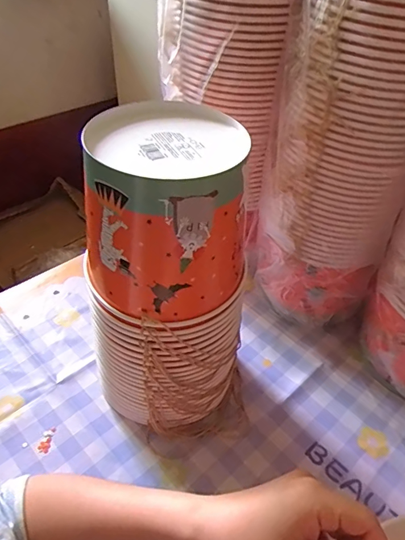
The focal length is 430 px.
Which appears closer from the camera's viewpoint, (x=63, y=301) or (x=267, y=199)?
(x=267, y=199)

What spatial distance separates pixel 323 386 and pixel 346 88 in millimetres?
353

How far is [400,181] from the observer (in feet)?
1.429

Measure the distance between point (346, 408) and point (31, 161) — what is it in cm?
85.4

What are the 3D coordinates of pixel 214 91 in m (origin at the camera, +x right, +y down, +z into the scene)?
(0.014, -0.203, 0.486)

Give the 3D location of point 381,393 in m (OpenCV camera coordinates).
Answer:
(0.231, 0.159, 0.552)

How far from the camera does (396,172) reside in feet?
1.413

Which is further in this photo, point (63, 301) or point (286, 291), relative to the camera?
point (63, 301)

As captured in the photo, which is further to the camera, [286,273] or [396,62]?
[286,273]

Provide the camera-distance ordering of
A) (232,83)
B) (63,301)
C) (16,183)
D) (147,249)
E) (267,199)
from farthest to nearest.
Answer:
(16,183), (63,301), (267,199), (232,83), (147,249)

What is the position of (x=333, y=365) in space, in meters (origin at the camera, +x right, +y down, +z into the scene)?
(0.176, 0.128, 0.574)

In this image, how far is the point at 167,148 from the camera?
34.8cm

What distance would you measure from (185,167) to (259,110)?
210 mm

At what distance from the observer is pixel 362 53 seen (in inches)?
14.47

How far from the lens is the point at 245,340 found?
0.597 metres

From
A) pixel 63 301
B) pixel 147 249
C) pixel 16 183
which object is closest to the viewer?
pixel 147 249

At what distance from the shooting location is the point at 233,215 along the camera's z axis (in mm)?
340

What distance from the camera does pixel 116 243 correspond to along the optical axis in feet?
1.097

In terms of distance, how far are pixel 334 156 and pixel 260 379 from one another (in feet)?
0.943

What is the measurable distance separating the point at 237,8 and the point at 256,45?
3.9cm

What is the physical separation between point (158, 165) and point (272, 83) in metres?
0.225

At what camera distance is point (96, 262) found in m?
0.369

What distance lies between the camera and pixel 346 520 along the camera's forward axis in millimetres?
257
